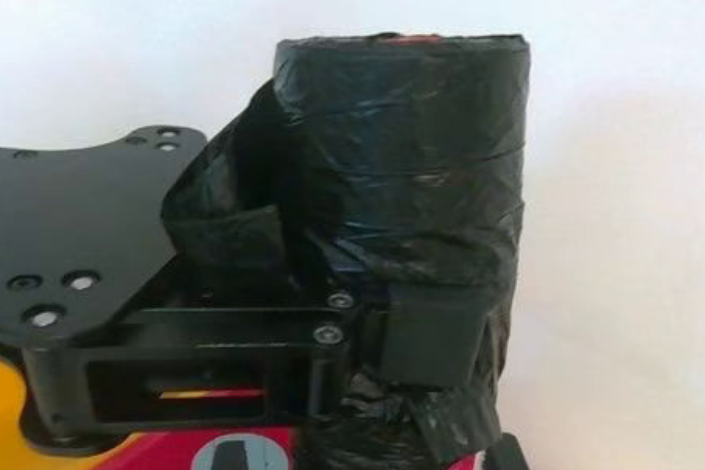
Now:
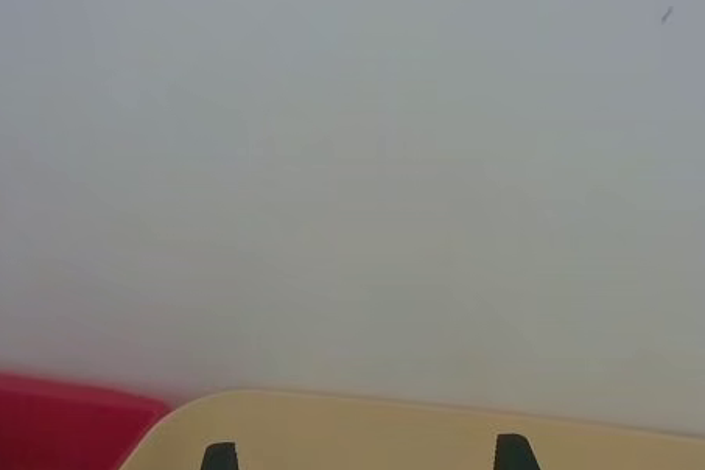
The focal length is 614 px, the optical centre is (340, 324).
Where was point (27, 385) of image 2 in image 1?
hidden
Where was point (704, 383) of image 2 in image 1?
out of view
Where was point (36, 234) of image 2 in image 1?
hidden
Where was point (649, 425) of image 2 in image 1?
out of view
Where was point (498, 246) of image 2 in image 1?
out of view
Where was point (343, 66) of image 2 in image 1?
out of view
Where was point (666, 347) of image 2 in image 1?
out of view
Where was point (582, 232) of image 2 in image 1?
out of view
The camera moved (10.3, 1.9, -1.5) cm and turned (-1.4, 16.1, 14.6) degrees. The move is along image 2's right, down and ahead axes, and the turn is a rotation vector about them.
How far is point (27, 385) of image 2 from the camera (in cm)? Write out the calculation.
Match in image 1: hidden, so can't triangulate
Depth by eye ≈ 37.9 cm
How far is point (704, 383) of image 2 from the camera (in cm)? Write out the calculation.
Match in image 1: out of view, so can't triangulate
Depth by eye ≈ 30.8 cm
